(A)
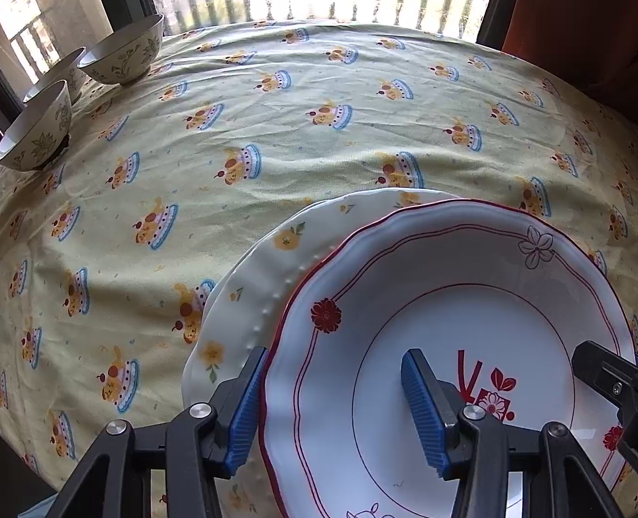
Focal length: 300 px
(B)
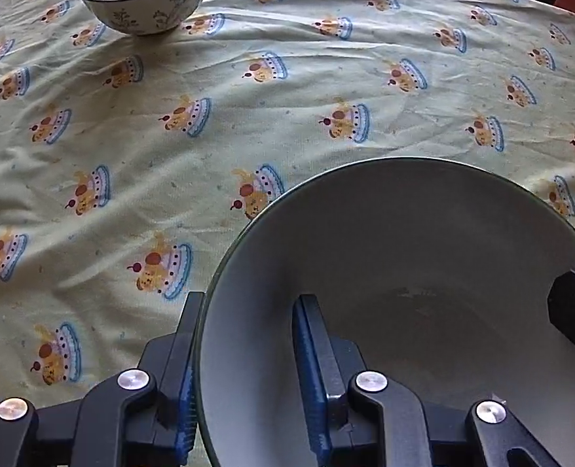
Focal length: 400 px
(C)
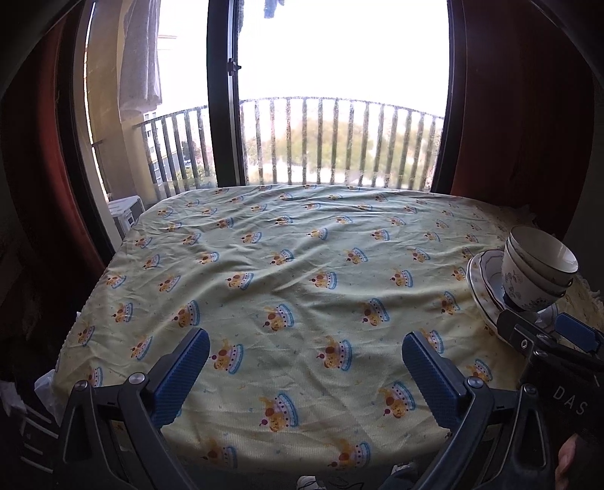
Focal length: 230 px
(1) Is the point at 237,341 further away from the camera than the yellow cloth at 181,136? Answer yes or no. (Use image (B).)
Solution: no
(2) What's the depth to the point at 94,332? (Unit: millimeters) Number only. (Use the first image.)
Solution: 164
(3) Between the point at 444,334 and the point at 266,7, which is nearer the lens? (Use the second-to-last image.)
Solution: point at 444,334
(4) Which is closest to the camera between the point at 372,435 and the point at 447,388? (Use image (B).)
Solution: point at 372,435
